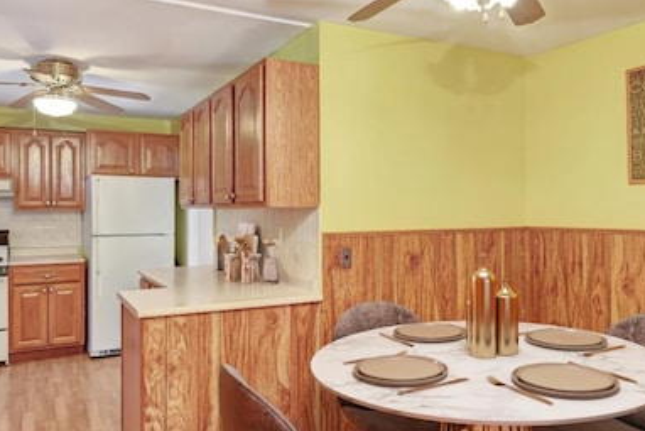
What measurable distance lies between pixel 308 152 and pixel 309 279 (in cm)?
72

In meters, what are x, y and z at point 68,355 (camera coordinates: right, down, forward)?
(-2.39, 1.31, 4.77)

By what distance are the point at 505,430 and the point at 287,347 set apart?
1.45 meters

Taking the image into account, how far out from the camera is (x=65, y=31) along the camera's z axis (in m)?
2.85

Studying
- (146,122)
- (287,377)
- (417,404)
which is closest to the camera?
(417,404)

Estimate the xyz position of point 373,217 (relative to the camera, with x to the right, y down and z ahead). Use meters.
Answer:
(0.30, 0.01, 2.93)

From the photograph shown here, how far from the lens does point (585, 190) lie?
10.3ft

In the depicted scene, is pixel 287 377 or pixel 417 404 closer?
pixel 417 404

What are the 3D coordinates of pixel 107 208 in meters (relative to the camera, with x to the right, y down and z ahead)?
(-2.01, -0.07, 4.69)

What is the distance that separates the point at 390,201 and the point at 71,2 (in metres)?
1.98

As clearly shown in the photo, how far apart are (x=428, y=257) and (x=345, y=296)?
1.98 ft

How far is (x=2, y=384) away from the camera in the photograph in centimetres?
398

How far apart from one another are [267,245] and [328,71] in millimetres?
1156

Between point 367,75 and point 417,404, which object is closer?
point 417,404

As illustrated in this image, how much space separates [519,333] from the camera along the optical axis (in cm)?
207

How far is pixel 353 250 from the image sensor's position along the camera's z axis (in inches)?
112

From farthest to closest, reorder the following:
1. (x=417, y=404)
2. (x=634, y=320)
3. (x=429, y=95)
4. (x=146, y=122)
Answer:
1. (x=146, y=122)
2. (x=429, y=95)
3. (x=634, y=320)
4. (x=417, y=404)

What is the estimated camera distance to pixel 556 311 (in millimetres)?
3267

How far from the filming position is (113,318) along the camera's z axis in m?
4.71

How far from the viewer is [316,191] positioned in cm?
276

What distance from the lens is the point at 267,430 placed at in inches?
49.5

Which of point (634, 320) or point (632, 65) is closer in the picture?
point (634, 320)

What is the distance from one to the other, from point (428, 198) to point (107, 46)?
222cm
